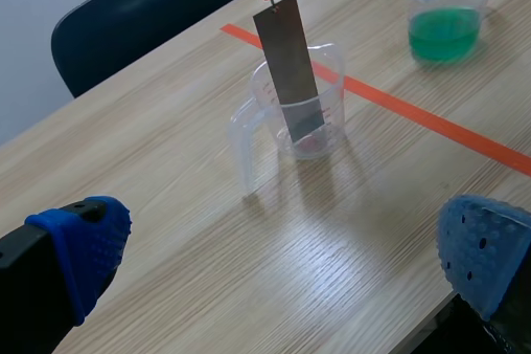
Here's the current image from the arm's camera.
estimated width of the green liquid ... 7cm
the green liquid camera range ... 45cm
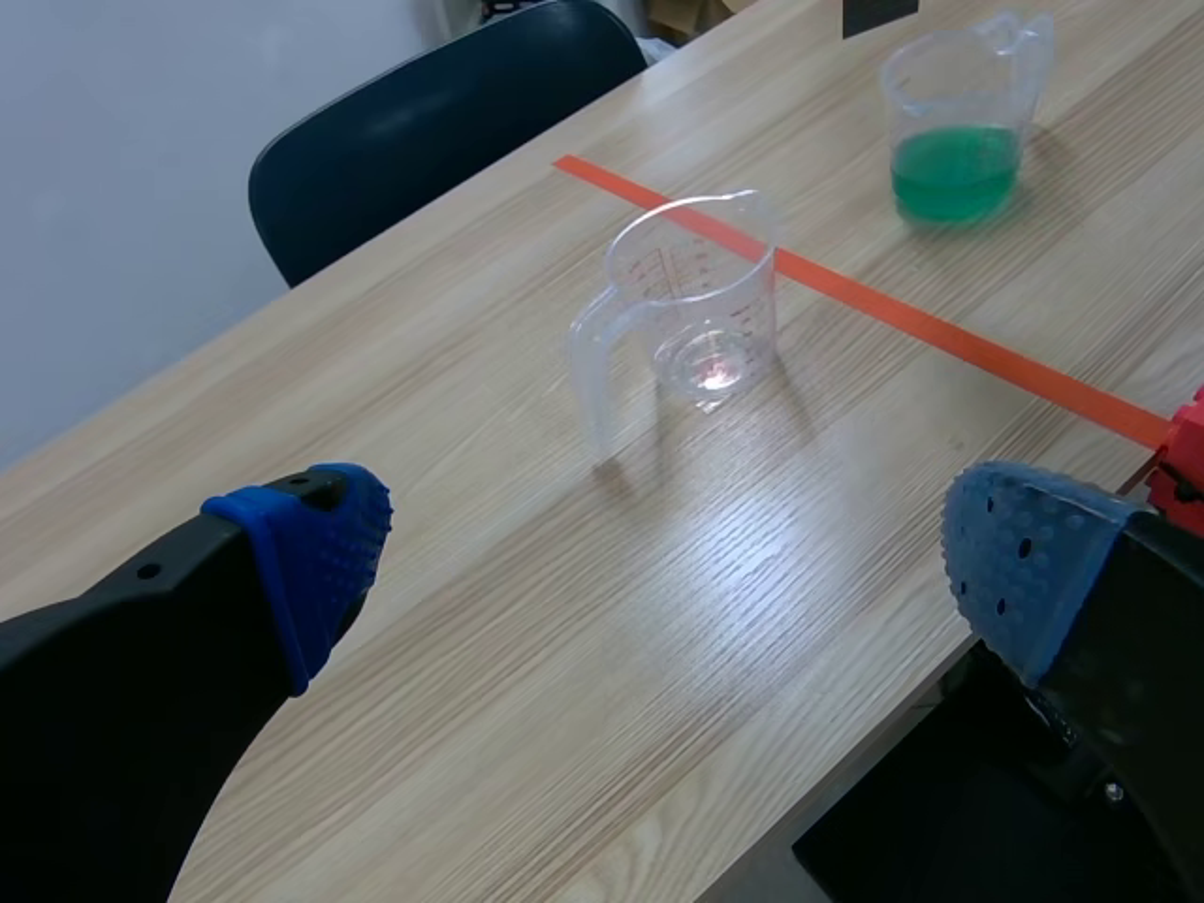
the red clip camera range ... 32cm
